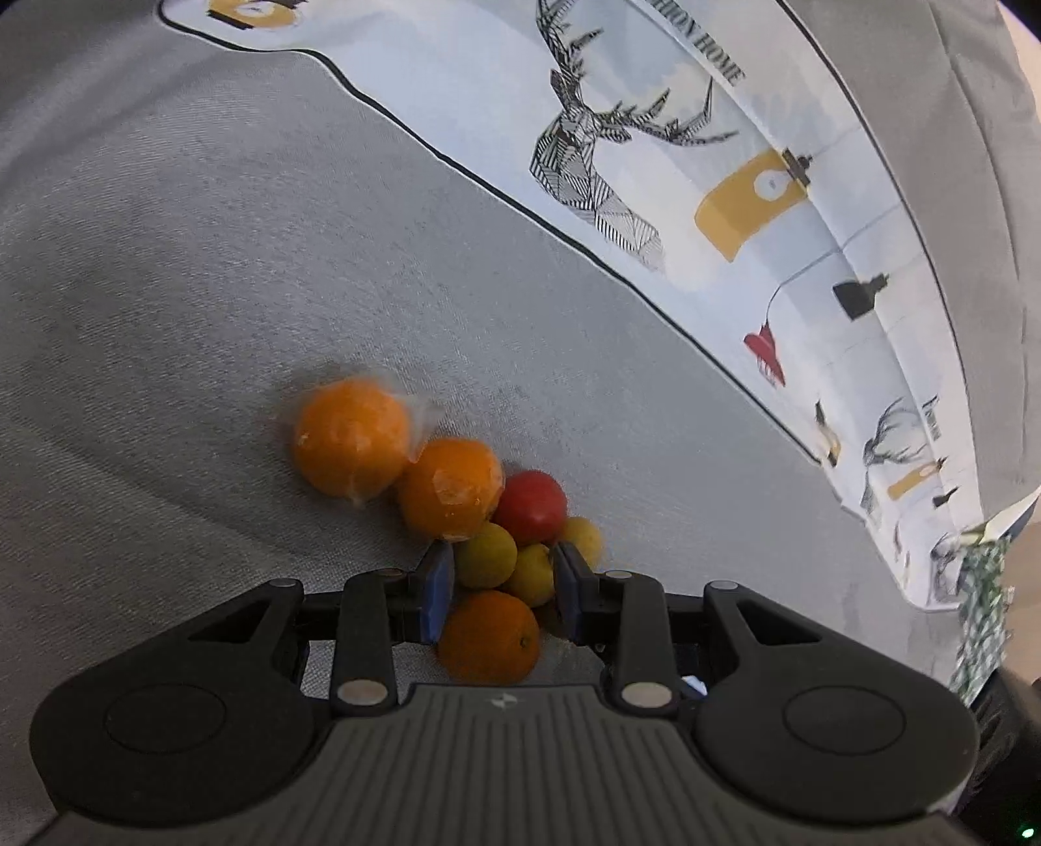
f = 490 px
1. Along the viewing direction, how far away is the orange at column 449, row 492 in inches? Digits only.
6.2
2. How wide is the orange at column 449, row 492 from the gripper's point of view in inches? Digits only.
1.2
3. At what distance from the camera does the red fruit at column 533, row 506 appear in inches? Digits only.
7.6
